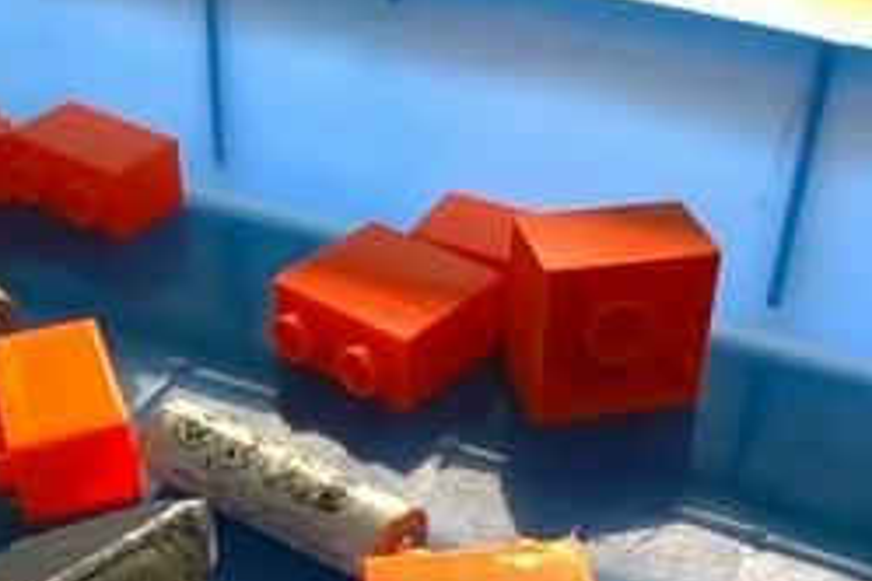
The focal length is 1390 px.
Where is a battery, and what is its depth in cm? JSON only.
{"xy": [288, 495], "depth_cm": 22.2}
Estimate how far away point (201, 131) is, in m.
0.307
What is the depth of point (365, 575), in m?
0.206
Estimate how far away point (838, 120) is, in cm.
25.3
